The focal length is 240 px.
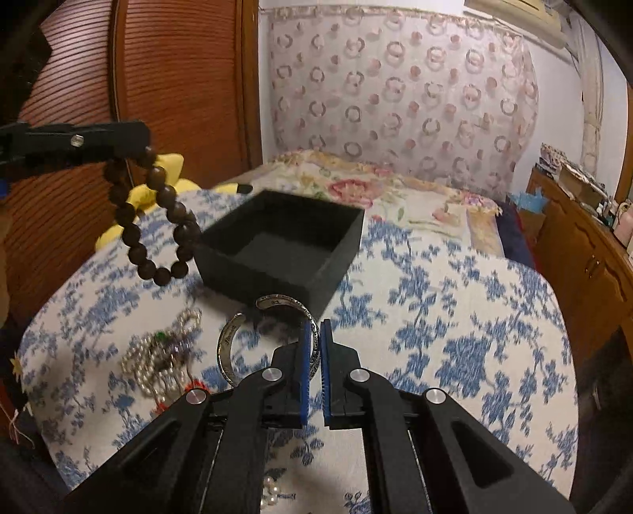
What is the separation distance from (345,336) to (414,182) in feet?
4.082

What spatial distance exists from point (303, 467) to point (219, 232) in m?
0.225

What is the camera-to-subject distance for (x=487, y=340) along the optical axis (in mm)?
184

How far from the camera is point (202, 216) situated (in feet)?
1.172

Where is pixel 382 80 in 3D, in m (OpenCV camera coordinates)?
(0.529, -1.469, 1.453)

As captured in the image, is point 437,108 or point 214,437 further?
point 437,108

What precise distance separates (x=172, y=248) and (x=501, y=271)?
448 mm

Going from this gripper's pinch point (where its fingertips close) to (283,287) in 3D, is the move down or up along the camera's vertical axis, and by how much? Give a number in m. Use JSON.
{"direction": "up", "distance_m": 0.022}

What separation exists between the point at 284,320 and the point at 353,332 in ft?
0.197

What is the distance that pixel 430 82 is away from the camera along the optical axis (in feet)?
4.297

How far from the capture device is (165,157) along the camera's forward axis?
547mm

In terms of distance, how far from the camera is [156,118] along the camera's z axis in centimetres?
66.5

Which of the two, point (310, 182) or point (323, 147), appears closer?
point (310, 182)

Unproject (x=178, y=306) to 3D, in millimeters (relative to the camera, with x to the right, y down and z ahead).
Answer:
(-140, 40, 220)

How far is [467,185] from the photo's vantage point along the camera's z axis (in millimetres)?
1678

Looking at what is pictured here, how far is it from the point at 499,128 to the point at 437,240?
6.234ft

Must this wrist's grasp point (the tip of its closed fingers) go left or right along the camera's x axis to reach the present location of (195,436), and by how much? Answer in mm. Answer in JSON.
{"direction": "left", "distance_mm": 35}

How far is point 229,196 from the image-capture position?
409 mm

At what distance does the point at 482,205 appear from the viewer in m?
1.034

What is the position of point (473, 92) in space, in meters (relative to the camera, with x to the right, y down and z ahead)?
(1.206, -1.332, 1.196)

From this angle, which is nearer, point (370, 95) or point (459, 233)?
point (459, 233)

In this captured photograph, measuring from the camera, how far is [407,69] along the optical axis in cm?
131.9

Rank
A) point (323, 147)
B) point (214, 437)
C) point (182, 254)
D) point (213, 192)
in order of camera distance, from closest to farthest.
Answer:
point (214, 437), point (182, 254), point (213, 192), point (323, 147)

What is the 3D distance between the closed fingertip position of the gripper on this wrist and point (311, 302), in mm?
47

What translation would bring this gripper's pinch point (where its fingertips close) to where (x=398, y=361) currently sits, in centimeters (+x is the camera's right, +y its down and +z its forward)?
(6.6, 4.0, 4.9)

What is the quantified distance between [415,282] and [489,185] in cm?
200.6

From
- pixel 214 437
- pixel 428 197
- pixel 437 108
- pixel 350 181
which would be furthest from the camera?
pixel 437 108
